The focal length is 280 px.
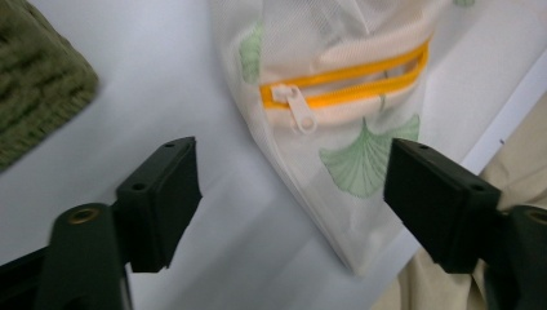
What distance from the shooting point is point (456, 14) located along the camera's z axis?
15.4 cm

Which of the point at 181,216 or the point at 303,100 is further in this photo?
the point at 303,100

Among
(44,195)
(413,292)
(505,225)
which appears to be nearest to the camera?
(505,225)

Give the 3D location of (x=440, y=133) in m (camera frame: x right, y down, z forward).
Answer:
(0.085, -0.011, 0.141)

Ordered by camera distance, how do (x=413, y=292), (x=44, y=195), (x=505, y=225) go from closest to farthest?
(x=505, y=225)
(x=44, y=195)
(x=413, y=292)

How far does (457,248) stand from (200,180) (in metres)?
0.096

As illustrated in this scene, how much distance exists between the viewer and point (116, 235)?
0.199 ft

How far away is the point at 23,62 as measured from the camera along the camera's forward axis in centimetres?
8.3

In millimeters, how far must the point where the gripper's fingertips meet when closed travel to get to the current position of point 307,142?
23

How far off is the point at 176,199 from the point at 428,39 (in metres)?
0.149

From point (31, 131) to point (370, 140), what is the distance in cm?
14.3

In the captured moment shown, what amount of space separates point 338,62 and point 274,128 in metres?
0.045

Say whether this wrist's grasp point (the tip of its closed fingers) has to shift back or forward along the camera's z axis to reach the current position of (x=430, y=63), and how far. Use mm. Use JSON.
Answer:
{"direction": "forward", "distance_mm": 35}

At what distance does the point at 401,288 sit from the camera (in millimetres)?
194

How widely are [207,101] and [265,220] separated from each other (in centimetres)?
6.0

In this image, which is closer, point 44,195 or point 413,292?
point 44,195

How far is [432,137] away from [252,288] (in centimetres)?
11.3

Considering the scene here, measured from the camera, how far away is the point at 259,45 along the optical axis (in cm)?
12.5

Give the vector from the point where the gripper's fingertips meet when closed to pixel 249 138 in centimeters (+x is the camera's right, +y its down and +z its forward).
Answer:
(-2.1, -1.0, 1.8)

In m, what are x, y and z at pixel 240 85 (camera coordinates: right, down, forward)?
(-0.015, -0.031, 0.127)

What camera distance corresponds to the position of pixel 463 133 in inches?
5.61

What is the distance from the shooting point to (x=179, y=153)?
8.5 centimetres

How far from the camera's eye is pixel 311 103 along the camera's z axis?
13.1 centimetres

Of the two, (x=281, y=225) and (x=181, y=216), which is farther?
(x=281, y=225)

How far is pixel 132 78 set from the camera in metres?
0.124

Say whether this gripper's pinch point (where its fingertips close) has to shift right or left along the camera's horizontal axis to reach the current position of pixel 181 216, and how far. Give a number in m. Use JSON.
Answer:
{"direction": "left", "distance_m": 0.037}

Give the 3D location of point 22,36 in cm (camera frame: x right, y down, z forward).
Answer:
(-6.9, -3.3, 7.7)
